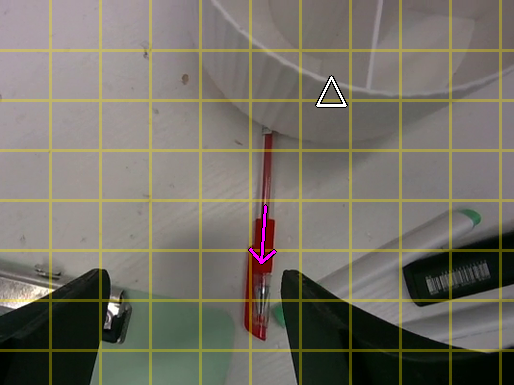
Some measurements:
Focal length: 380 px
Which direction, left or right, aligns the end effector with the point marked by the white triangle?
right
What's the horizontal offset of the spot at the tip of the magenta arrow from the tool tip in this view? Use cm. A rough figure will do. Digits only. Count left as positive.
-3
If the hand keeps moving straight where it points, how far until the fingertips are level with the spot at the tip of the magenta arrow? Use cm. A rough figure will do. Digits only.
4
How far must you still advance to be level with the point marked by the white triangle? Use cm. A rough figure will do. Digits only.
3
